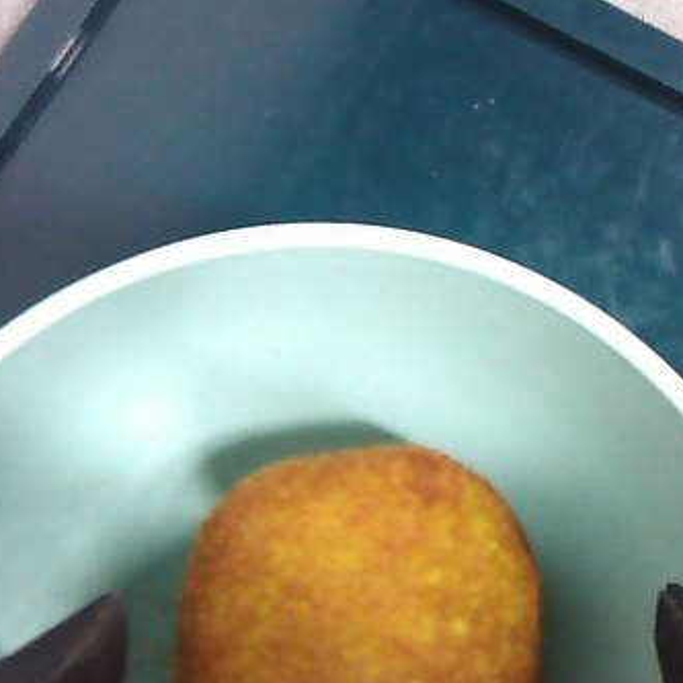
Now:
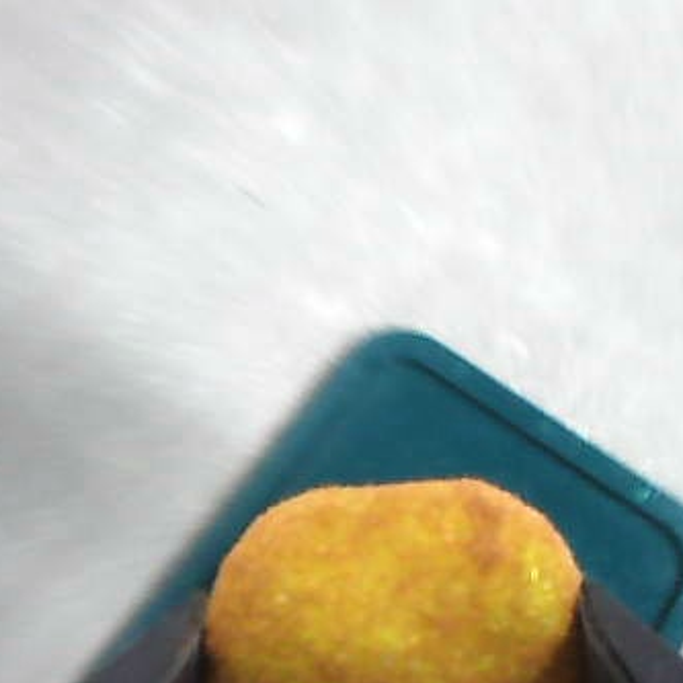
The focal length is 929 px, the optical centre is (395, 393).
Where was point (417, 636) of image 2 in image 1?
moved
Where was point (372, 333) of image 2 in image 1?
out of view
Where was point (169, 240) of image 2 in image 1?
out of view
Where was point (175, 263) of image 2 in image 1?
out of view
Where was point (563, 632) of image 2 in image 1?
on the gripper
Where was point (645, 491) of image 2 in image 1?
out of view
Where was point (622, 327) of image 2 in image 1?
out of view
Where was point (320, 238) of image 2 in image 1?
out of view
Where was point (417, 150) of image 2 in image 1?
out of view
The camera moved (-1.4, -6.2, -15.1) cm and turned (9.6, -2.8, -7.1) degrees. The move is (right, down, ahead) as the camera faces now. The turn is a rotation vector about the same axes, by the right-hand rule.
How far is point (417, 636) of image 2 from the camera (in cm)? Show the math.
Same point in image 1: it moved, so can't triangulate
Estimated depth ≈ 10.1 cm
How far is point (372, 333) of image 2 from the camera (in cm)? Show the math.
Same point in image 1: out of view, so can't triangulate
Estimated depth ≈ 37.4 cm
